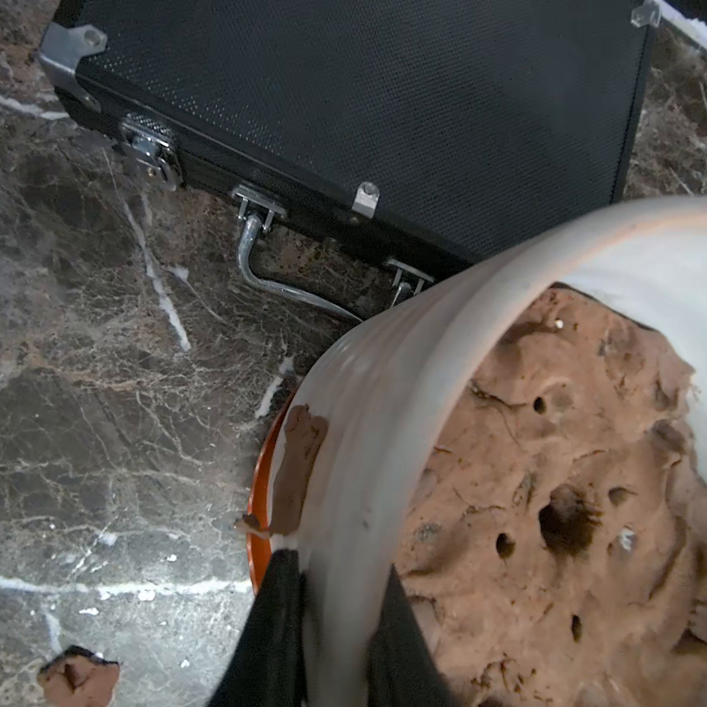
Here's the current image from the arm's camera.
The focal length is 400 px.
Question: Is the gripper going to be short of the black case at (473, 106) even after moving 9 centimetres in the direction it points?
Answer: yes

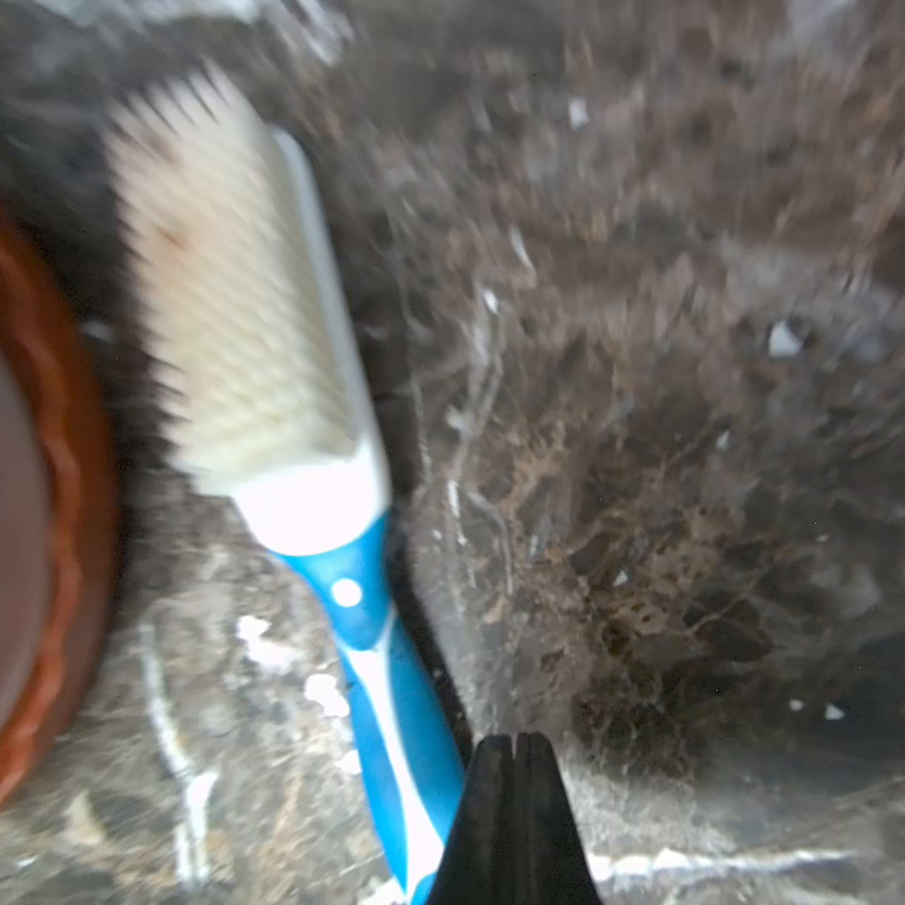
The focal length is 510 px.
Question: Is the gripper going to be short of the brush at (274, 438) even after moving 6 centimetres in the direction it points?
Answer: no

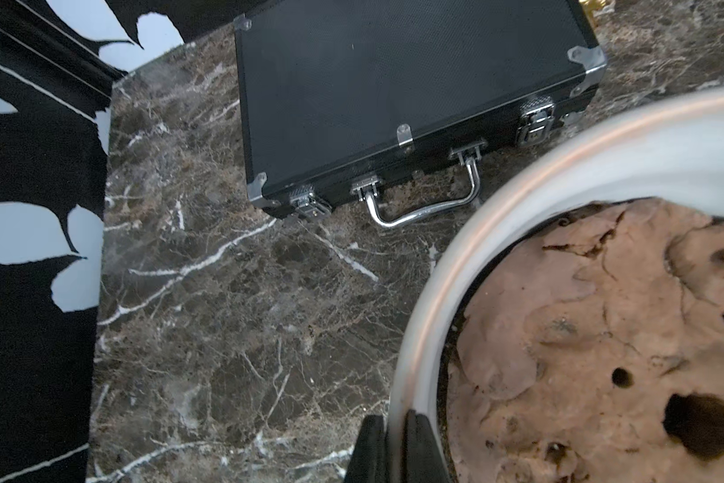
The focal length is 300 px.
Question: Is the gripper going to be short of the black case at (375, 84) even after moving 30 centimetres in the direction it points?
Answer: no

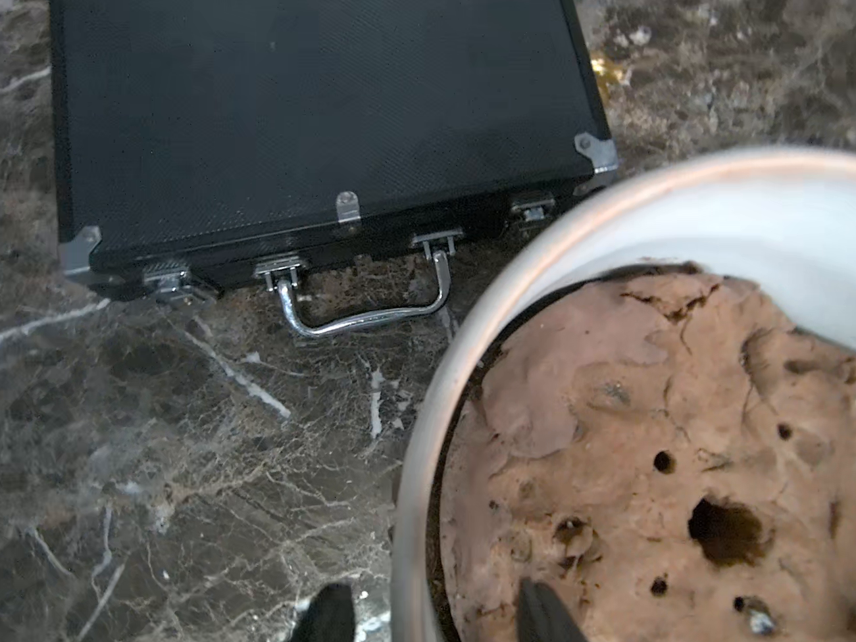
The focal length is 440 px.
Question: Is the gripper going to be short of the lumpy brown mass at (684, 468) even after moving 4.2 centimetres in the direction it points?
Answer: yes

